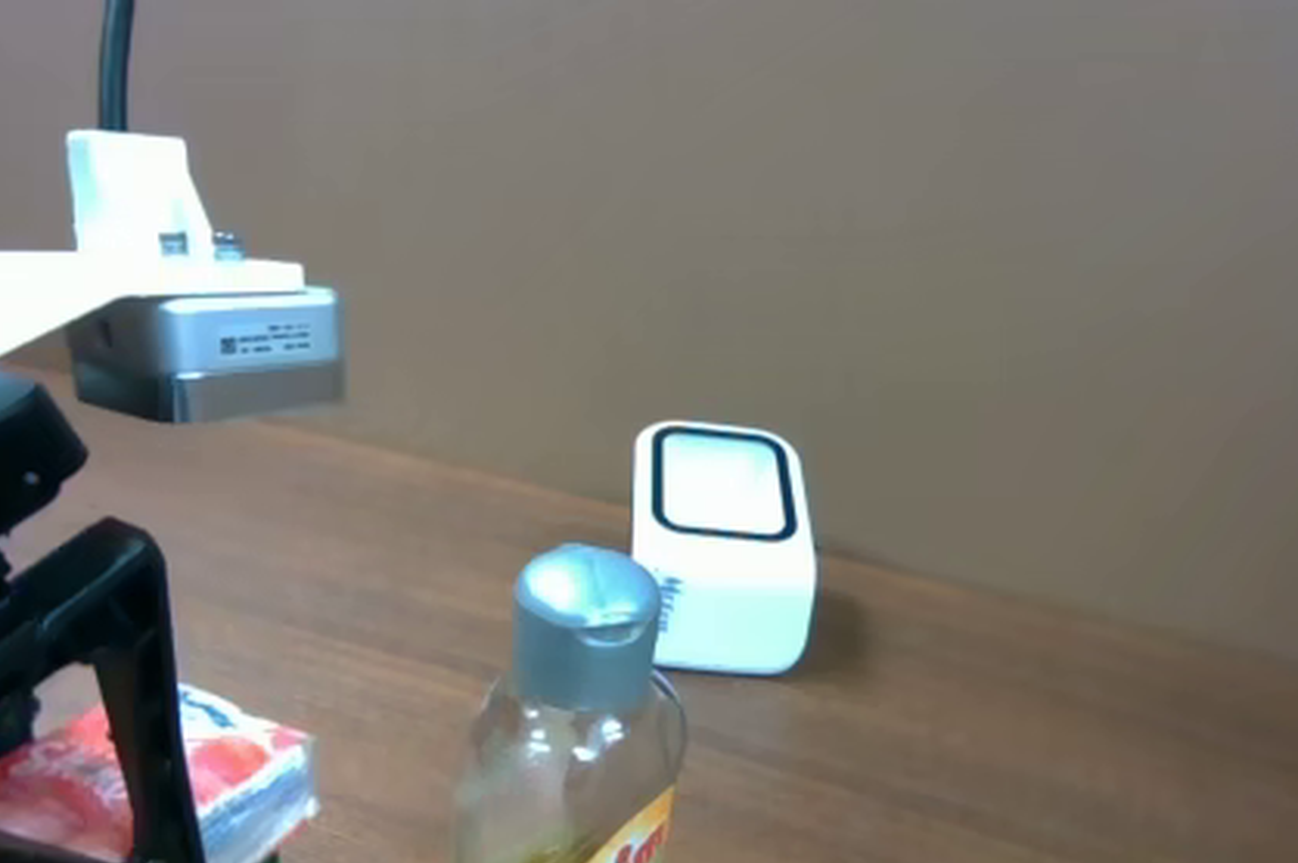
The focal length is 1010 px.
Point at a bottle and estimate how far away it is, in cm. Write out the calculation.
Location: (579, 727)
Edge pixels: (458, 822), (661, 853)
Span in the image = √((661 - 458)² + (853 - 822)²) = 205 px
True span ≈ 4.6 cm
Depth = focal length × true span / span in the image = 1010 × 4.6 / 205 = 22.7 cm
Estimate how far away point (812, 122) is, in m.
0.539
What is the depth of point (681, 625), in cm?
48.3
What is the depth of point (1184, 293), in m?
0.518
